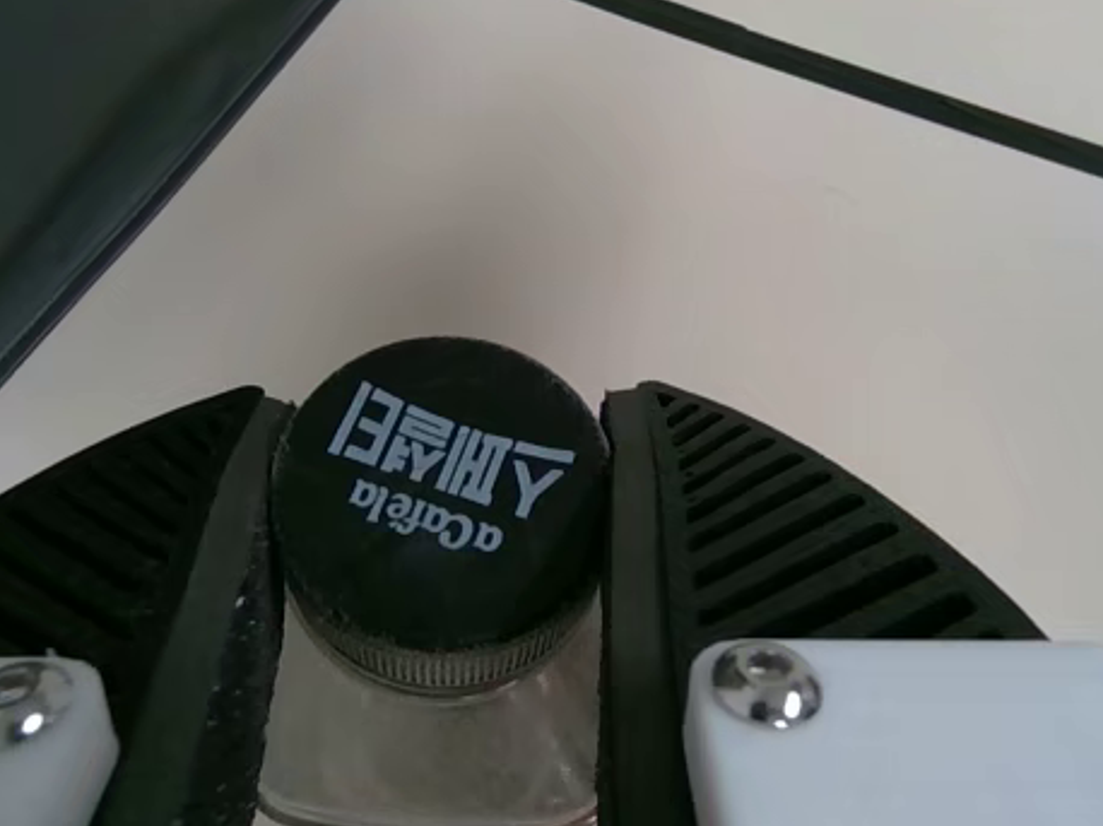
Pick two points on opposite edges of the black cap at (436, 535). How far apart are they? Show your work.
Physical span: about 4.0 cm
Endpoints: (425, 682), (451, 341)
Span in the image = sqrt((451 - 425)^2 + (682 - 341)^2) = 342 px
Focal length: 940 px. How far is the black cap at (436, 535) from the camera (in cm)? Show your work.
Distance from the camera = focal length * physical span / span in the image = 940 * 4.0 / 342 = 11.0 cm
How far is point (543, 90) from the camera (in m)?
0.369
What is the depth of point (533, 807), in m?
0.118
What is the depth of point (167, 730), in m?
0.072
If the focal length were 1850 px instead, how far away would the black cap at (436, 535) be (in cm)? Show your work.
Distance from the camera = focal length * physical span / span in the image = 1850 * 4.0 / 342 = 21.6 cm
